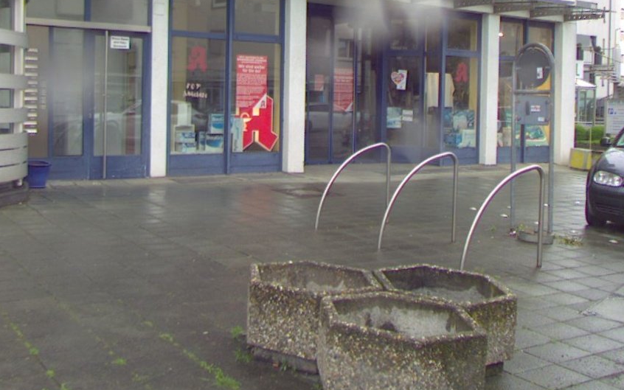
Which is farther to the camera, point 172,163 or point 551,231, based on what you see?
point 172,163

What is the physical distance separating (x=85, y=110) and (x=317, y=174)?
159 inches

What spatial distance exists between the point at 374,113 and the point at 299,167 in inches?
138

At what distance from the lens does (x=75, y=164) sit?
1040 cm

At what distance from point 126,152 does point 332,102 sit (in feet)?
14.7

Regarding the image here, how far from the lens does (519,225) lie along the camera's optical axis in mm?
8517

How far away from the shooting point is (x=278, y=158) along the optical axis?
41.0 ft

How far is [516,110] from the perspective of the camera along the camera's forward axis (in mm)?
8345

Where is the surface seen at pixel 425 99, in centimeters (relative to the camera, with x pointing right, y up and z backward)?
(230, 188, -1513)

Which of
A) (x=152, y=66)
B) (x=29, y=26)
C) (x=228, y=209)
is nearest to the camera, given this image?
(x=228, y=209)

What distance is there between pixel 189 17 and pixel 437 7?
489 cm

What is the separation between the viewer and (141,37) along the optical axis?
1105 centimetres

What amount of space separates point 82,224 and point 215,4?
8026 mm

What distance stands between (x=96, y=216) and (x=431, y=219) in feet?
12.4

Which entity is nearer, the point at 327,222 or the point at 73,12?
the point at 327,222

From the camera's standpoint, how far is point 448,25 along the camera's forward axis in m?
17.9

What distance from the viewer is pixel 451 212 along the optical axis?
362 inches

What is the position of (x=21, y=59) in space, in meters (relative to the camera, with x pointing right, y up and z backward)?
(-4.00, 1.78, -9.65)

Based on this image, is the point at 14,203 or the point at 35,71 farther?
the point at 35,71

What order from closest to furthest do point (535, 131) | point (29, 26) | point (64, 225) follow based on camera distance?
1. point (64, 225)
2. point (29, 26)
3. point (535, 131)

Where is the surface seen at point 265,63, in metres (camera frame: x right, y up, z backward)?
(-0.78, 2.13, -12.19)

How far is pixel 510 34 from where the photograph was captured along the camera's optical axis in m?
17.7

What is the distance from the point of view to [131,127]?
12223mm
